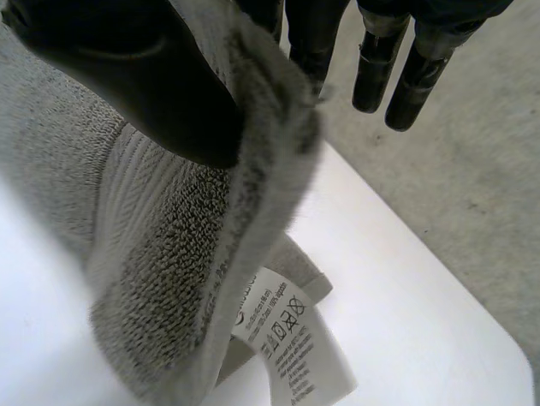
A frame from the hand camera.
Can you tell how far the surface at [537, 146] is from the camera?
roughly 510 millimetres
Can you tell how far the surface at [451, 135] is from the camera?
roughly 574 millimetres
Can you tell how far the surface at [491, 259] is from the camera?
roughly 570 millimetres
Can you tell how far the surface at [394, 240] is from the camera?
roughly 577 millimetres
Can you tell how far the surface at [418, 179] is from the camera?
roughly 617 millimetres
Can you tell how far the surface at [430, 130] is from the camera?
roughly 593 millimetres
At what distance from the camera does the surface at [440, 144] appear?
roughly 586 millimetres
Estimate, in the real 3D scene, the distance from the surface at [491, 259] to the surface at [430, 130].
roughly 244 millimetres
